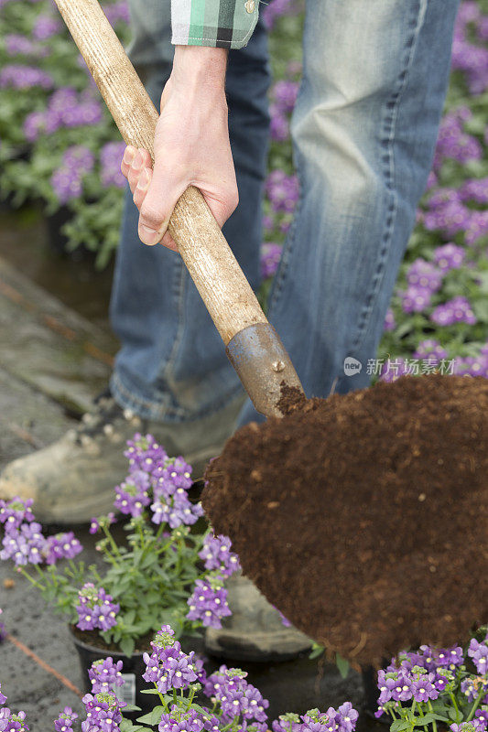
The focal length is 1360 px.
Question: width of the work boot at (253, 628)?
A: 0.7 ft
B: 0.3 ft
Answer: B

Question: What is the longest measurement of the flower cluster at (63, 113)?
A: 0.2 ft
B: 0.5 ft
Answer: B

